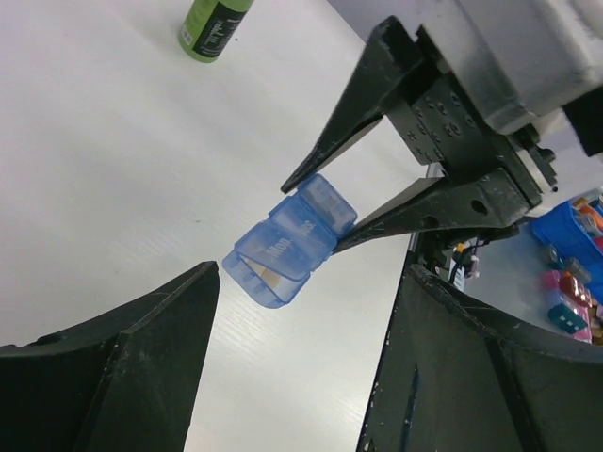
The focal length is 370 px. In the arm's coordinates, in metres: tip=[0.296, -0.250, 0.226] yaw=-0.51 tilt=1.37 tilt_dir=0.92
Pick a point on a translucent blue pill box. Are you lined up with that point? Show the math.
Translucent blue pill box: pixel (270, 263)
Where the gripper would land if it went straight down: (264, 294)
Gap right in the image ≈ 0.000 m
Gap up in the image ≈ 0.015 m
Image right, in the arm's axes = (cos(yaw), sin(yaw)) = (cos(-0.51), sin(-0.51)) = (0.873, -0.488)
Image up, in the arm's axes = (-sin(yaw), cos(yaw)) = (0.488, 0.873)
Move = gap right · image right + gap up · image up = 0.000 · (0.873, -0.488) + 0.015 · (0.488, 0.873) = (0.007, 0.013) m
Goal = tip + move = (0.296, -0.250) + (0.007, 0.013) = (0.303, -0.237) m
Distance to move = √(0.007² + 0.013²) = 0.015 m
Lined up (within 0.02 m)? 0.015 < 0.02, so yes
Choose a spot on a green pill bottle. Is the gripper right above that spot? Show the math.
Green pill bottle: pixel (212, 21)
Where the gripper would land if it went straight down: (264, 294)
Gap right in the image ≈ -0.024 m
Gap up in the image ≈ 0.310 m
Image right, in the arm's axes = (cos(yaw), sin(yaw)) = (cos(-0.51), sin(-0.51)) = (0.873, -0.488)
Image up, in the arm's axes = (-sin(yaw), cos(yaw)) = (0.488, 0.873)
Move = gap right · image right + gap up · image up = -0.024 · (0.873, -0.488) + 0.310 · (0.488, 0.873) = (0.130, 0.282) m
Goal = tip + move = (0.296, -0.250) + (0.130, 0.282) = (0.426, 0.032) m
Distance to move = √(0.130² + 0.282²) = 0.311 m
Lined up (within 0.02 m)? 0.311 ≥ 0.02, so no
